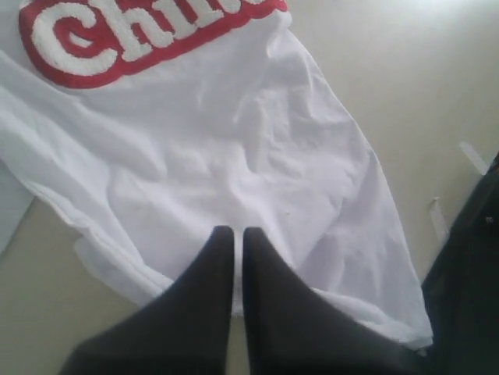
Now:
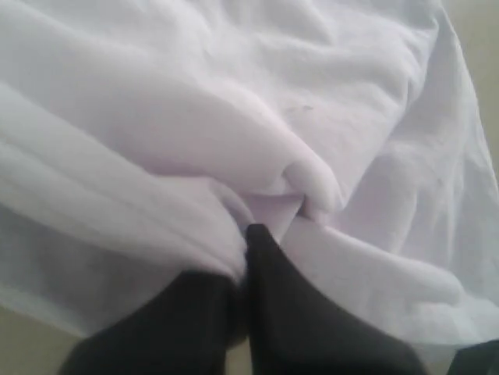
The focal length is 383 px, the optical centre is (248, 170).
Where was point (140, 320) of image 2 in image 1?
on the gripper
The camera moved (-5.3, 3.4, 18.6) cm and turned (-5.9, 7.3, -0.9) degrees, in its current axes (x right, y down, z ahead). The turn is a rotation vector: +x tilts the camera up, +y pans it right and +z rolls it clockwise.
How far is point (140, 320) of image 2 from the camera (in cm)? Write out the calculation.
Match in image 1: it moves with the camera, so can't triangulate
Depth ≈ 6.7 cm
